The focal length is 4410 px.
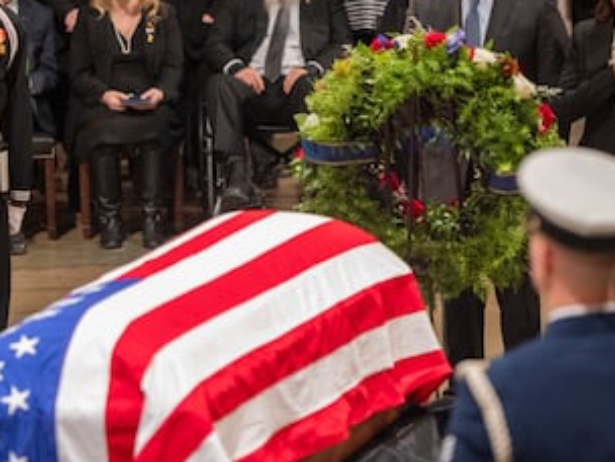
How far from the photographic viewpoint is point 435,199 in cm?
1326

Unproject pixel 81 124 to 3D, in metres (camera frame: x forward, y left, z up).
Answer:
(21.34, 1.09, 0.51)

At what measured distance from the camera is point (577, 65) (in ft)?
49.4

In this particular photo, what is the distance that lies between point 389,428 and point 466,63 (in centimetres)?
196

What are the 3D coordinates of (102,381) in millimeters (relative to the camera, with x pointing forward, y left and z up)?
(9409, 438, -321)

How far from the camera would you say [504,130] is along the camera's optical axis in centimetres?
1301

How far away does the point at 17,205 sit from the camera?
15901 millimetres

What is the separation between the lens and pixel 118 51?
21.2 metres

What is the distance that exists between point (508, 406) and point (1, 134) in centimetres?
871

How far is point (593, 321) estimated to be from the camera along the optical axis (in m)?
7.04

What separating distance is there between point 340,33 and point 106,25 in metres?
1.23

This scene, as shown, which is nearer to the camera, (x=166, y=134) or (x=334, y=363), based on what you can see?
(x=334, y=363)

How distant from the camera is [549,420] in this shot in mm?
6979

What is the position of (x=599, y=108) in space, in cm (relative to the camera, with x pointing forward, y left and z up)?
(1504, -100, 42)

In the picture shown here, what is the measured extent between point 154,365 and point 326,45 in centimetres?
1221

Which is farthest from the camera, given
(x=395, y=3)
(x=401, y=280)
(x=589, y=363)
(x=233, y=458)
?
(x=395, y=3)

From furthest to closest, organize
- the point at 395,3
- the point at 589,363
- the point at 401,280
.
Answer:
the point at 395,3 → the point at 401,280 → the point at 589,363

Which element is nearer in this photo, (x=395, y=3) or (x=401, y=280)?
(x=401, y=280)

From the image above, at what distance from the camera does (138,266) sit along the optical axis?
427 inches

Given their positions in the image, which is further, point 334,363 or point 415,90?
point 415,90

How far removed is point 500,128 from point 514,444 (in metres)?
6.10

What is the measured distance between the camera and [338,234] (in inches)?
451

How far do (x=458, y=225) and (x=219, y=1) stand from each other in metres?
8.87
